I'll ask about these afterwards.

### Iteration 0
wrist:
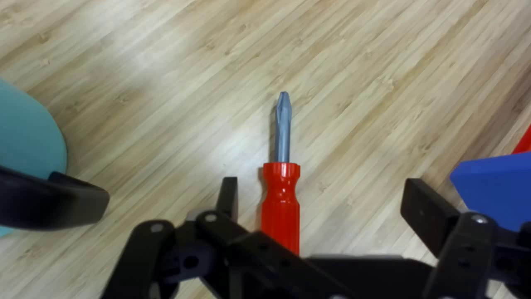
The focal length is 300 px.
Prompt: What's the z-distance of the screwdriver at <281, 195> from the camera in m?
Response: 0.19m

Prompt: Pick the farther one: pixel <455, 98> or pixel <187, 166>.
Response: pixel <455, 98>


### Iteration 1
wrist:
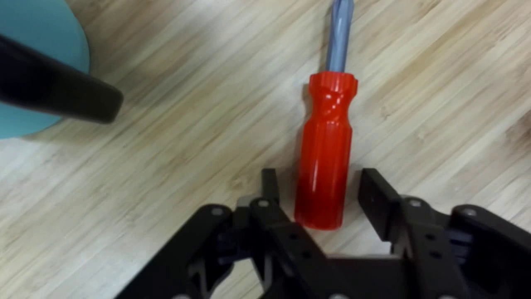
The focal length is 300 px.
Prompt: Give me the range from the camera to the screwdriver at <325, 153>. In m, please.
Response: 0.15m

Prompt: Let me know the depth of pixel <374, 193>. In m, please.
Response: 0.15m

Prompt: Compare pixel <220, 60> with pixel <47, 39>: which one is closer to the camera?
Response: pixel <47, 39>

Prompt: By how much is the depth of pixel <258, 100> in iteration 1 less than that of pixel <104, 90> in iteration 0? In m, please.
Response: 0.03m

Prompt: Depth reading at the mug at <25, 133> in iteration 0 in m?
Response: 0.14m

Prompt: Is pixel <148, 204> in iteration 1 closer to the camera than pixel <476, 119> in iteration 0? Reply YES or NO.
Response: YES

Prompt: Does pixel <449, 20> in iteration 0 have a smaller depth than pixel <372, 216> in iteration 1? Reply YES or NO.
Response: NO

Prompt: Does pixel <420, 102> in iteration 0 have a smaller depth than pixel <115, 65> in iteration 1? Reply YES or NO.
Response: NO

